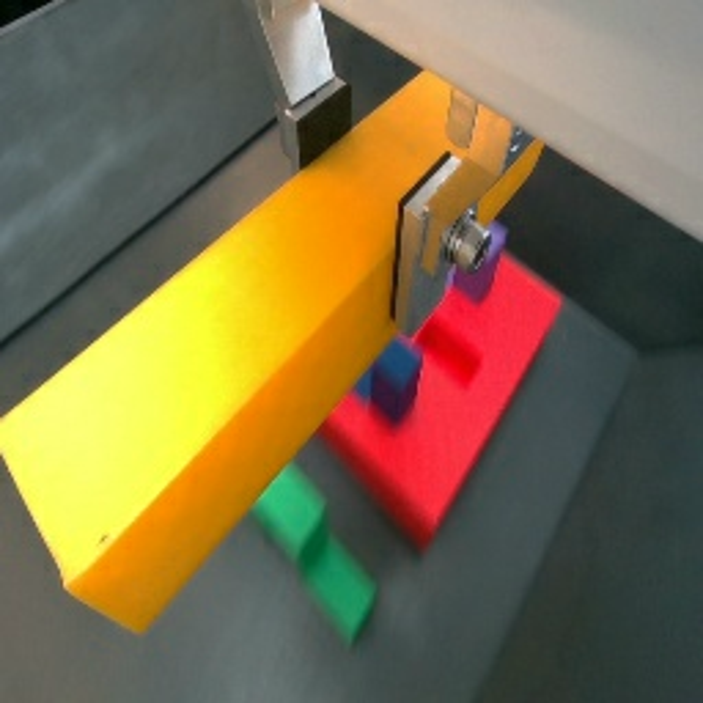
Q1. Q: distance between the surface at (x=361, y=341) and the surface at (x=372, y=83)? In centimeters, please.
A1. That's roughly 49 cm.

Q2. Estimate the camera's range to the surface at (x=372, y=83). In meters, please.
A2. It's roughly 0.56 m from the lens.

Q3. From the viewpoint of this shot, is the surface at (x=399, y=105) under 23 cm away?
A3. yep

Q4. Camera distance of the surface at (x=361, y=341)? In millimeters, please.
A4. Close to 147 mm.

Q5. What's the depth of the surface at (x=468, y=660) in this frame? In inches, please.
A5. That's 14 in.

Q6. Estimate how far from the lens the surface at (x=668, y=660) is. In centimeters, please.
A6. It's about 27 cm away.

